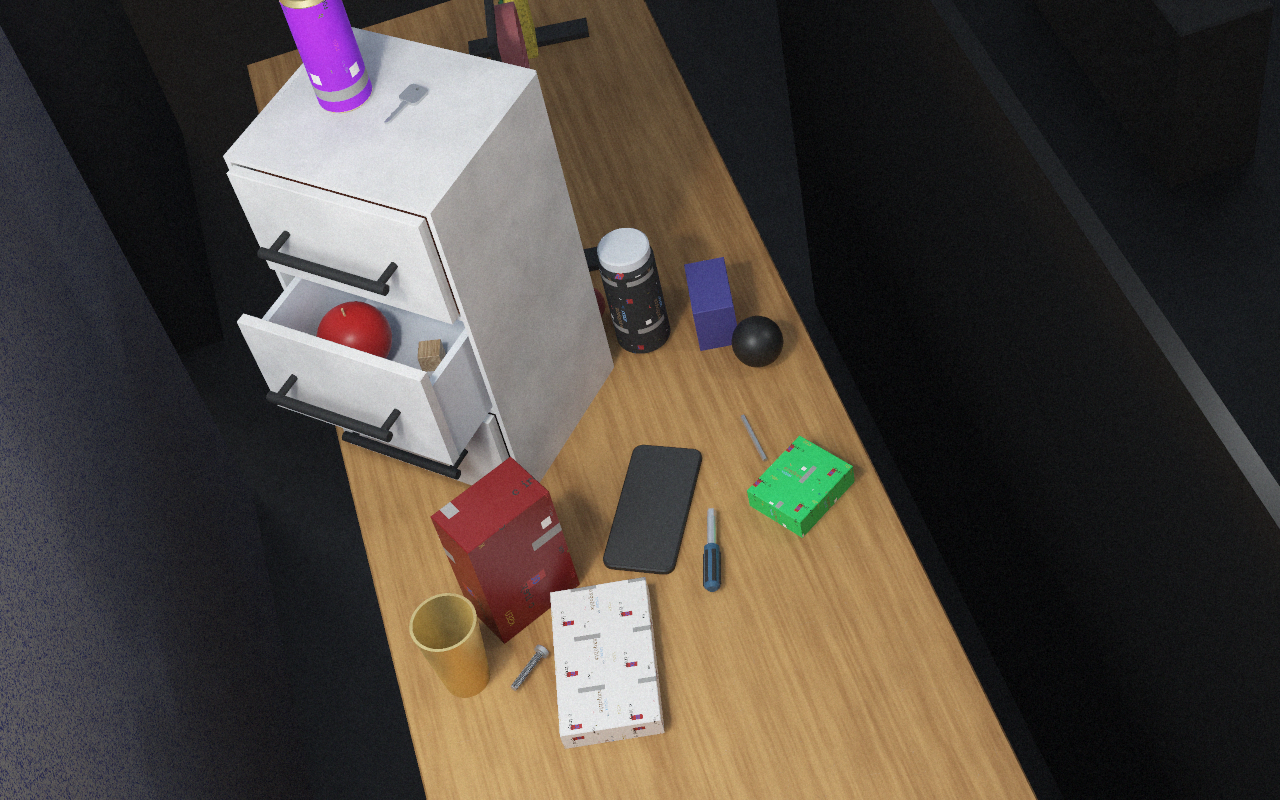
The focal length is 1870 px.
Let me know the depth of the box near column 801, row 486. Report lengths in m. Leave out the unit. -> 1.91
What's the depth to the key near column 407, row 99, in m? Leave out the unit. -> 1.76
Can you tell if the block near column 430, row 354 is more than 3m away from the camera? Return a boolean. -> false
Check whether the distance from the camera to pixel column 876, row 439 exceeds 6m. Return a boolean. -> false
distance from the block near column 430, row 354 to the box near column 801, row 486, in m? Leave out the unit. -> 0.40
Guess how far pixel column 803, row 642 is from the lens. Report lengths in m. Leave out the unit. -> 1.82
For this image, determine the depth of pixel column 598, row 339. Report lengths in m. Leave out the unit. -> 2.03
